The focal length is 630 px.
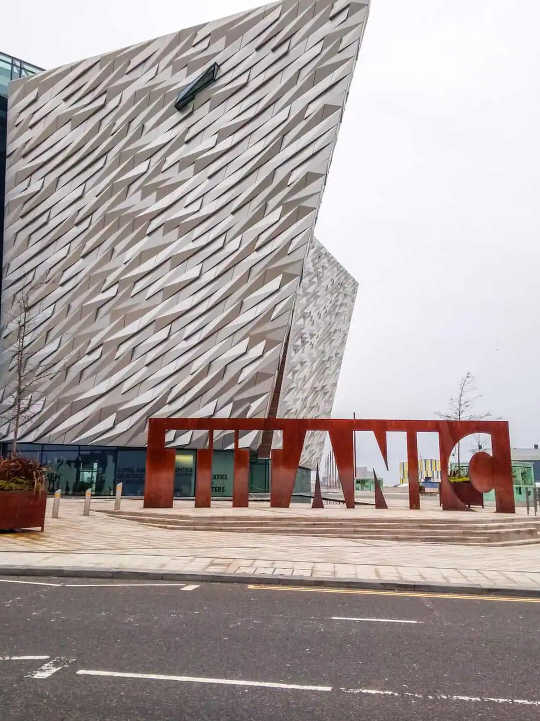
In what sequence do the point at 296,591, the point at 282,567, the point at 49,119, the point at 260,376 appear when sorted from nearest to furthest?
the point at 296,591, the point at 282,567, the point at 260,376, the point at 49,119

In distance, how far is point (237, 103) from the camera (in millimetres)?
37142

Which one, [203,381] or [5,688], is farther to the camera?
[203,381]

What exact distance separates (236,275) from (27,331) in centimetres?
1521

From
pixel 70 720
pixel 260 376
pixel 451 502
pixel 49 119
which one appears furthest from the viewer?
pixel 49 119

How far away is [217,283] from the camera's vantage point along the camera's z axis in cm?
3691

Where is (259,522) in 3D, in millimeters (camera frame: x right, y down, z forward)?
(-341, 5458, 21462)

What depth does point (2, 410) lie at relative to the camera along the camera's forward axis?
41.7 meters

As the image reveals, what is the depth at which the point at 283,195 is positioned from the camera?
116 feet

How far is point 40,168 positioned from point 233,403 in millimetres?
21730

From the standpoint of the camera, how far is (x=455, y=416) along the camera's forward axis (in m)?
69.5

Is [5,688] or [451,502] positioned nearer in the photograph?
[5,688]

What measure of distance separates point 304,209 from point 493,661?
30.4m

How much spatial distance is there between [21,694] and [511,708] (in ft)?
13.2

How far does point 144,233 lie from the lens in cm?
3899

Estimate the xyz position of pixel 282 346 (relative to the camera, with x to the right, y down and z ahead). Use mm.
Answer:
(700, -793, 35613)

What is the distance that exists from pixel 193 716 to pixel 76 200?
40806 mm

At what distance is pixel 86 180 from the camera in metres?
41.3

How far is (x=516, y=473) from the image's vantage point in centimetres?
4352

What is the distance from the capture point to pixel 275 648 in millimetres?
6947

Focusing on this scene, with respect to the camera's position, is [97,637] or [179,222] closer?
[97,637]

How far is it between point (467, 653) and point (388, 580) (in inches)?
176

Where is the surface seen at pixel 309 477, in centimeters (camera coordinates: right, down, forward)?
(312, 927, 5009)
